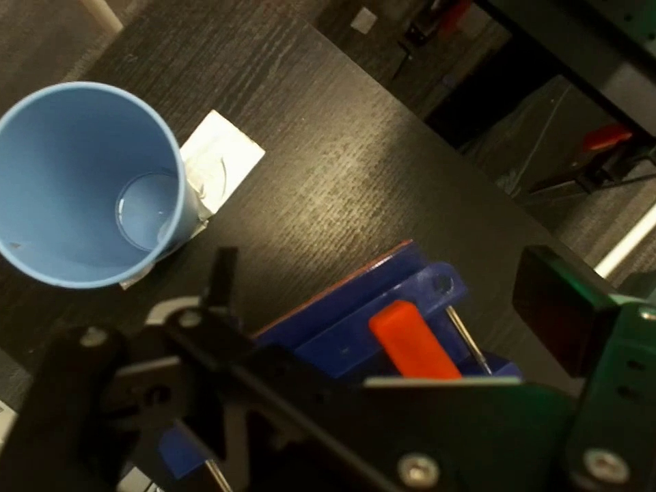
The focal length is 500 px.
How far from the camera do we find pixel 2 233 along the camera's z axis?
0.218 m

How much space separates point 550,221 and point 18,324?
4.598 ft

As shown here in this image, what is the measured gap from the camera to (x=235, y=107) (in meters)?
0.363

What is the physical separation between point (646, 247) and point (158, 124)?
1.577m

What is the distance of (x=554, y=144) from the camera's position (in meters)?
0.964

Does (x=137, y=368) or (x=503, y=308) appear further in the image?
(x=503, y=308)

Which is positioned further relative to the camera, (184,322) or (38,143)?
(38,143)

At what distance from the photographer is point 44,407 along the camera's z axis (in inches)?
3.35

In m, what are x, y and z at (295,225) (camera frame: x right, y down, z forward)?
(-0.024, -0.015, 0.366)

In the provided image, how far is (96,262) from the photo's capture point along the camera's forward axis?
27.1cm

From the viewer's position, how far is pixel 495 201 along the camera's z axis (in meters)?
0.374

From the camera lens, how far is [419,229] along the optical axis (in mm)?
372

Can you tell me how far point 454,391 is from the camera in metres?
0.095

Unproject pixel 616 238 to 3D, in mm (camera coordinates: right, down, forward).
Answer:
(814, -21, 1464)

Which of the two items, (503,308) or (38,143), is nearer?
(38,143)

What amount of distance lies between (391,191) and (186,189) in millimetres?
178

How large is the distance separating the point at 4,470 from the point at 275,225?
296 mm
